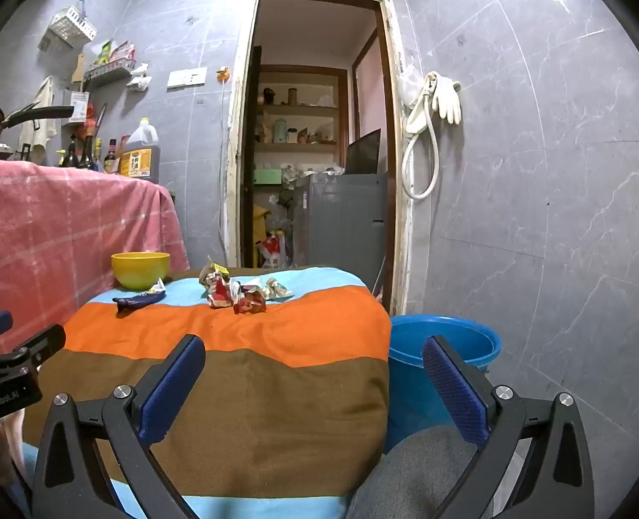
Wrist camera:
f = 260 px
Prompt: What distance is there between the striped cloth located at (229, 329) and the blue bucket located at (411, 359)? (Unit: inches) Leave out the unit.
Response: 10.8

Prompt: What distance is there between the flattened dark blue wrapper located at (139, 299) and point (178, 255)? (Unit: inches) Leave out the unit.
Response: 20.0

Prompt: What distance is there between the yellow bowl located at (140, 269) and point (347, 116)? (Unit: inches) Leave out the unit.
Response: 87.2

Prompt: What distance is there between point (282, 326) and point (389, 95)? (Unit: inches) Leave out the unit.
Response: 46.8

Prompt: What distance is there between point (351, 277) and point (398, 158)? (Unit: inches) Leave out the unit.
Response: 31.3

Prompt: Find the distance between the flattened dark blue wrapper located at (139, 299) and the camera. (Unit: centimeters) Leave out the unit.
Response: 33.3

